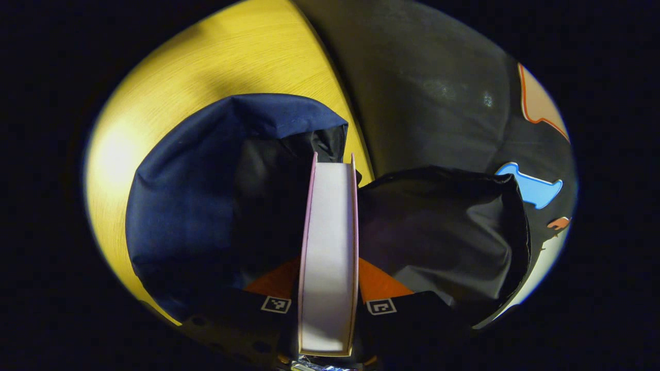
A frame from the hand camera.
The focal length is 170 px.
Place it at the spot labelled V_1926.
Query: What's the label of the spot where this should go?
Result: V_1926
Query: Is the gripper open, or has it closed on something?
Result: Closed on something
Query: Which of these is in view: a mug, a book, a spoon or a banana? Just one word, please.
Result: Book
Query: Which lies at the greater depth: the point at (340, 225) or the point at (342, 281)?
Result: The point at (340, 225)
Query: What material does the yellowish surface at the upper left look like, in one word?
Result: Wood
Query: The book near (328, 257) from the point at (364, 280), distance?
Result: ~0.031 meters
Query: depth check: the point at (348, 234) beyond the point at (336, 67)?
Result: No
Query: Find which of the book near (328, 257) and the point at (409, 299) lies farther from the camera.
Result: The book near (328, 257)
